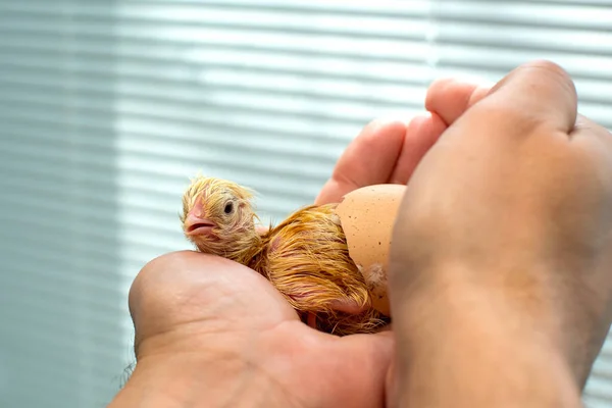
Question: how far the chick located at (285, 254) from the cracked eggshell located at (371, 234)
Round it.
Answer: Around 4 cm.

Question: How far back from the lens is the chick located at (285, 254)? Round it.
Answer: Around 36 cm.

